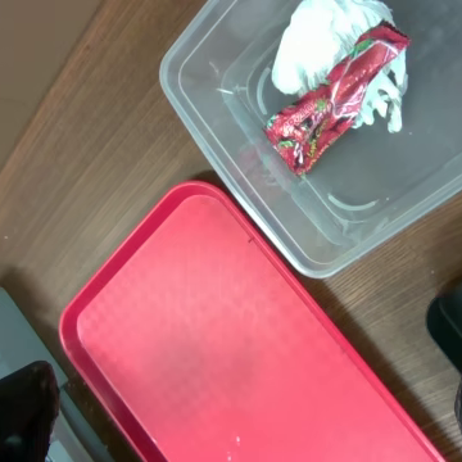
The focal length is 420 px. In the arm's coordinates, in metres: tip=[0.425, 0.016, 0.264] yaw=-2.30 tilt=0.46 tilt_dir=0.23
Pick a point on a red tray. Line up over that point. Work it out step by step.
Red tray: at (227, 376)
Where the gripper would land: (367, 242)
Gap right in the image ~ -0.147 m
Gap up in the image ~ -0.172 m
Image right, in the arm's axes = (cos(yaw), sin(yaw)) = (cos(-2.30), sin(-2.30)) = (-0.666, -0.746)
Image up, in the arm's axes = (-sin(yaw), cos(yaw)) = (0.746, -0.666)
Move = gap right * image right + gap up * image up = -0.147 * (-0.666, -0.746) + (-0.172) * (0.746, -0.666) = (-0.030, 0.224) m
Target = tip + move = (0.425, 0.016) + (-0.030, 0.224) = (0.395, 0.240) m
Distance to move = sqrt((-0.030)**2 + 0.224**2) = 0.226 m
Lined up before moving (within 0.02 m)? 0.226 >= 0.02, so no
